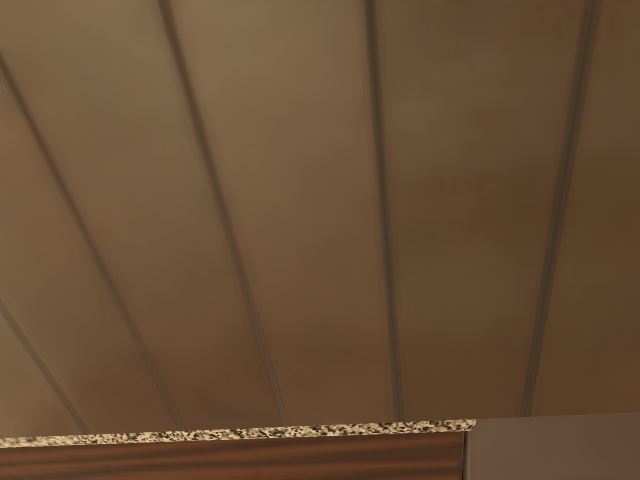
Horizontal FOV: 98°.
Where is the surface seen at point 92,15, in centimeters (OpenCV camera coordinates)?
(-15.0, -14.8, 18.2)

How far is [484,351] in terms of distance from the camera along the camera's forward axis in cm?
26.3

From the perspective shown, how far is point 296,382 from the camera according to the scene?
29.4 centimetres

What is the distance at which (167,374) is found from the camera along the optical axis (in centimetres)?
30.2

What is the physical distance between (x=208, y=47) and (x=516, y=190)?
24.0cm

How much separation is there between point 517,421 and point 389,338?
278 millimetres

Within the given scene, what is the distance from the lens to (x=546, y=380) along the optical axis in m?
0.27

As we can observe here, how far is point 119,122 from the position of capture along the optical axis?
0.21 m

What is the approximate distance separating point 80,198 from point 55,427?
0.33 metres

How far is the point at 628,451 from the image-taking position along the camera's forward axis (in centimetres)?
38.5

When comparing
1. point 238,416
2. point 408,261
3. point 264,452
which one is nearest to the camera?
point 408,261

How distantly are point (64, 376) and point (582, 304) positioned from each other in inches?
20.91

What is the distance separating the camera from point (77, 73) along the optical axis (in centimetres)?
19.6

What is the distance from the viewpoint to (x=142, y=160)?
216mm

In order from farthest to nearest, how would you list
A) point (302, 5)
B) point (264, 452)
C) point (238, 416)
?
point (264, 452) → point (238, 416) → point (302, 5)

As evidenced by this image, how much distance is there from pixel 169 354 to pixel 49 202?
0.18m

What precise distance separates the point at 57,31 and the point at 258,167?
0.16 metres

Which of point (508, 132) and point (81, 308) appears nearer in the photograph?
point (508, 132)

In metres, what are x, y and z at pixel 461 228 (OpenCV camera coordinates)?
(0.112, -0.009, 0.220)

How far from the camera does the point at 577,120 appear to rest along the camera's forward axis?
0.612 ft

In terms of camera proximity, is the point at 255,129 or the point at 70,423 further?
the point at 70,423

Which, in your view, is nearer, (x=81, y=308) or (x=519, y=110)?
(x=519, y=110)

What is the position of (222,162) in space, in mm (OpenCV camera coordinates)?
(-75, -60, 213)
